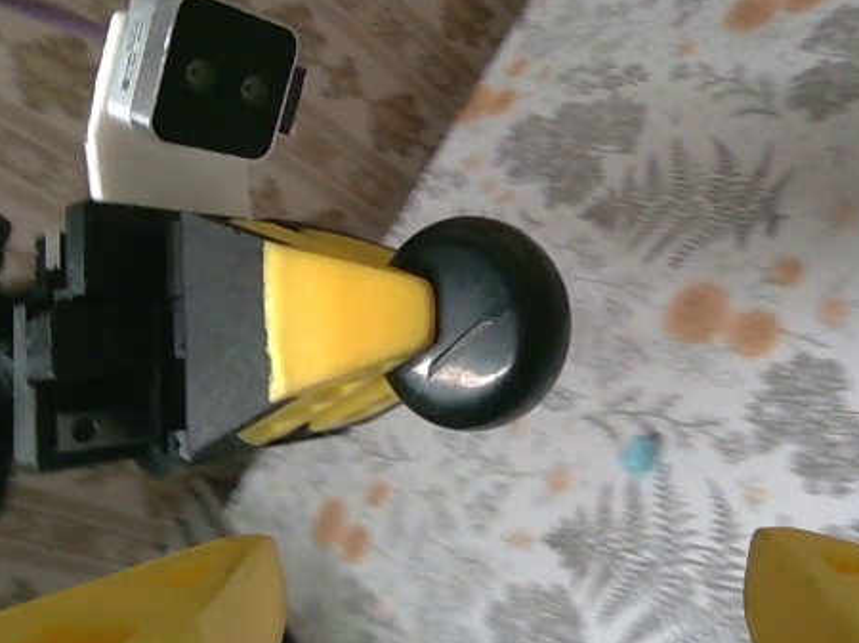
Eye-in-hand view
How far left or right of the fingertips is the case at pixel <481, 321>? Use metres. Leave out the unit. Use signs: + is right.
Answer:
-0.006
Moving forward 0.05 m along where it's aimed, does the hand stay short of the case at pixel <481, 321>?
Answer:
Yep.
